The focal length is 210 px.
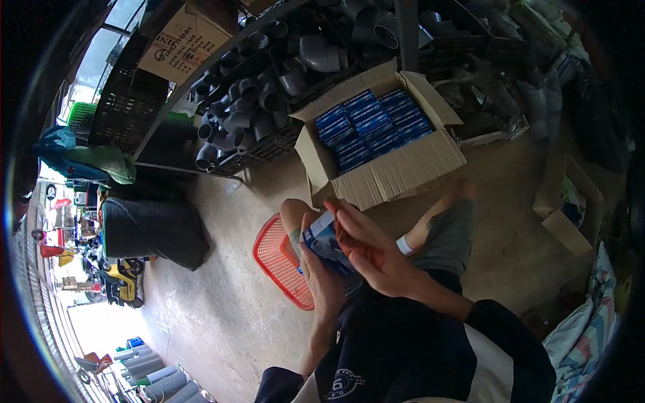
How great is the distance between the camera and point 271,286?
121.5cm

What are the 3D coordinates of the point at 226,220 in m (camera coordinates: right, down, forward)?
(-0.739, 0.114, 1.402)

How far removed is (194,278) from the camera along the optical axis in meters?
1.536

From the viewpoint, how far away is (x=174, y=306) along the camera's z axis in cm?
169.4

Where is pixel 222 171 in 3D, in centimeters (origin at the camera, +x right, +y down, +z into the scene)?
(-63.1, -20.8, 113.1)

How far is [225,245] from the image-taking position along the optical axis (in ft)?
4.563

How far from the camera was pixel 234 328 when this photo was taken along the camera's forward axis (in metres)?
1.351

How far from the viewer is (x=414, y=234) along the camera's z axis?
0.713 meters

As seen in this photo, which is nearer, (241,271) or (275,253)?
(275,253)

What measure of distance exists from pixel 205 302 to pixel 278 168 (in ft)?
4.614

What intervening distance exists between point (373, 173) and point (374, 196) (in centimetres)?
5.8

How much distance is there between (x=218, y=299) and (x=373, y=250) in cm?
169.9

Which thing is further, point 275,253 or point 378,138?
point 275,253

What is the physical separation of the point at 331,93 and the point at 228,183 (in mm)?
1102

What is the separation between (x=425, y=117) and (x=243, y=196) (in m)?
1.205

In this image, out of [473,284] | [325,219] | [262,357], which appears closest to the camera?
[325,219]

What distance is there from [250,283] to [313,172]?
1.043m

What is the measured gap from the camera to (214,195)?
57.79 inches

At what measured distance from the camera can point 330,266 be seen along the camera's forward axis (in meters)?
0.308

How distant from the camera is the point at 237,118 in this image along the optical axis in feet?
2.765

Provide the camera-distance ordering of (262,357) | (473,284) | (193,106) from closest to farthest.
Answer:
(193,106) < (473,284) < (262,357)

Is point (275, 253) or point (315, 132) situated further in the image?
point (275, 253)

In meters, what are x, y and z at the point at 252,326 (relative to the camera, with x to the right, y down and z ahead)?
(-0.548, 0.896, 1.271)
